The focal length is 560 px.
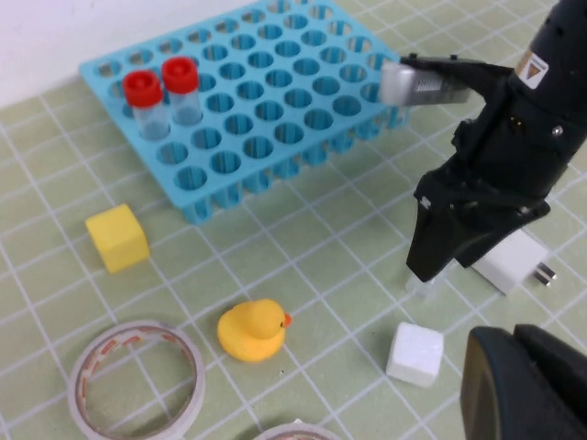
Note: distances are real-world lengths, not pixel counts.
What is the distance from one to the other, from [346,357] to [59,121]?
14.59 inches

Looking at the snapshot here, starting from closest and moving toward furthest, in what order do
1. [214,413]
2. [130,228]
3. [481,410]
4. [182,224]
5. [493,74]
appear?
[481,410]
[493,74]
[214,413]
[130,228]
[182,224]

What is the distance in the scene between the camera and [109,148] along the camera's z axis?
0.55 meters

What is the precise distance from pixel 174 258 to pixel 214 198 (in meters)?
0.07

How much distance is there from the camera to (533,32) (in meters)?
0.69

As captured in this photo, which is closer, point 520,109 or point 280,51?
point 520,109

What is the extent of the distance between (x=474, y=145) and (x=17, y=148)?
42.6 centimetres

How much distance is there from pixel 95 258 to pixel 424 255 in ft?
0.89

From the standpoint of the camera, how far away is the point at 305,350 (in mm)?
430

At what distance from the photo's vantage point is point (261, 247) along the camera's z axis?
0.48 metres

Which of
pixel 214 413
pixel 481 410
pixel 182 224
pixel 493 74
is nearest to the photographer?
pixel 481 410

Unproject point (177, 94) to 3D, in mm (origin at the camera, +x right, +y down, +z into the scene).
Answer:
(-98, -108, 465)

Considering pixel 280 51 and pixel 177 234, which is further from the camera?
pixel 280 51

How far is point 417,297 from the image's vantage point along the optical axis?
1.519 feet

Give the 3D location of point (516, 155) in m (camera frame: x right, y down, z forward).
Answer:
(0.131, -0.041, 0.332)

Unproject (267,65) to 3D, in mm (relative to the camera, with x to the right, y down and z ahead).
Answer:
(-29, -164, 572)

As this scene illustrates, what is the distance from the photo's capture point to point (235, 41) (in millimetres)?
578

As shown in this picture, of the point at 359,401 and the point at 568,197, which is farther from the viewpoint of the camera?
the point at 568,197

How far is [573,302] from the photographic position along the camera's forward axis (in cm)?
46.9

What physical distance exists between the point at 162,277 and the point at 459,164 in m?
0.25

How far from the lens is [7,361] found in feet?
1.36

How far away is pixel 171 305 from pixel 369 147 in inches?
9.97

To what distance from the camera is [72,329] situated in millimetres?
432
